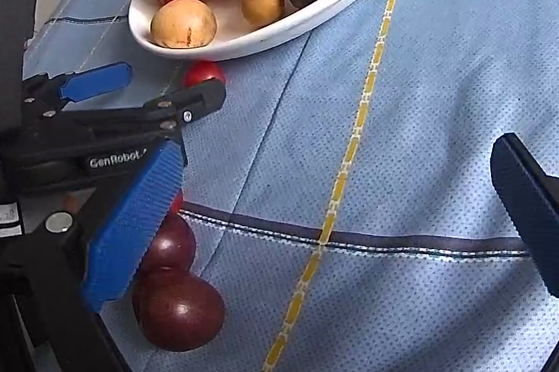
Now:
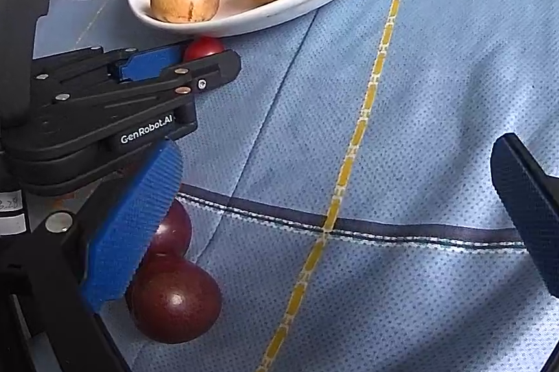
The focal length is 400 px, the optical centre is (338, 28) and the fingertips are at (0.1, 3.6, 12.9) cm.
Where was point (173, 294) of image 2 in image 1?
[178, 304]
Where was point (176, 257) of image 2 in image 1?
[181, 271]
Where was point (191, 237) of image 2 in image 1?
[195, 252]
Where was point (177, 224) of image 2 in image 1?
[181, 239]
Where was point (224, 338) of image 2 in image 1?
[227, 347]
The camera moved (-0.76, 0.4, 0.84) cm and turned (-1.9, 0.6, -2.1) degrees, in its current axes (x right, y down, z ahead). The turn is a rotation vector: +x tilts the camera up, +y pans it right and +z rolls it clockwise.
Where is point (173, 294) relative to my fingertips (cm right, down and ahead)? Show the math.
Same point in image 1: (178, 304)
Lens distortion: too large to triangulate
Estimated depth ≈ 11.3 cm
Right of the camera ≈ -6.0 cm
Down from the camera ≈ 9.7 cm
From the fingertips = (right, down, depth) - fingertips = (-6.0, 9.7, 11.3) - (0.1, 3.6, 12.9) = (-6.1, 6.1, -1.6) cm
Between the fingers? no
